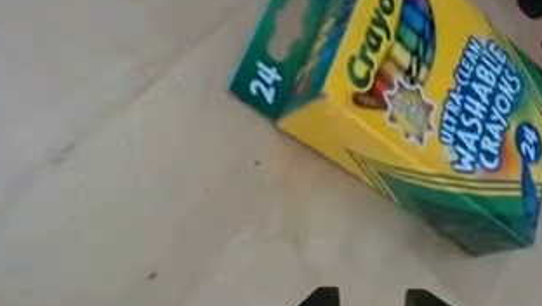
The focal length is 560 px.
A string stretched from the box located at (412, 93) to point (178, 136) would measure 2.9 inches.
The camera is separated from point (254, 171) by 6.9 inches.
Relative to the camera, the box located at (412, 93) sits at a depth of 7.1 inches.
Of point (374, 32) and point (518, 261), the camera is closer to point (374, 32).
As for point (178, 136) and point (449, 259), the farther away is point (449, 259).
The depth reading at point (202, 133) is 6.7 inches.
